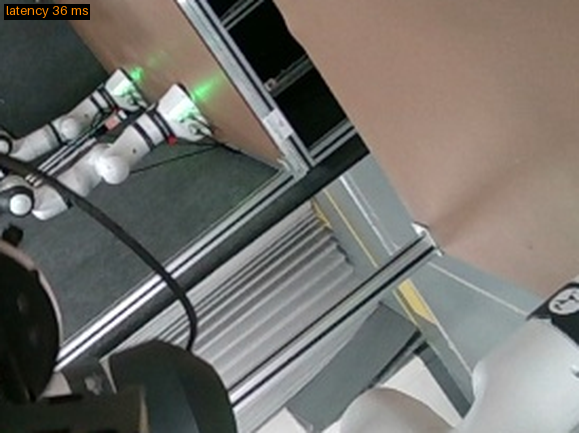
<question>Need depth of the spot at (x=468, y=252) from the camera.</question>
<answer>1.458 metres</answer>
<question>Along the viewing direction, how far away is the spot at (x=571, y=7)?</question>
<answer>0.777 metres</answer>
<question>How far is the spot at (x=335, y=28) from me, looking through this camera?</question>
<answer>1.257 metres</answer>
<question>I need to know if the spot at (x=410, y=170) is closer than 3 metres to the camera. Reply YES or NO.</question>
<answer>YES</answer>
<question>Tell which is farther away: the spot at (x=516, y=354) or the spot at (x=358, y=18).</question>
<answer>the spot at (x=358, y=18)</answer>
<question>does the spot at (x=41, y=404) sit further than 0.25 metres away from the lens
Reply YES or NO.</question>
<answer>NO</answer>
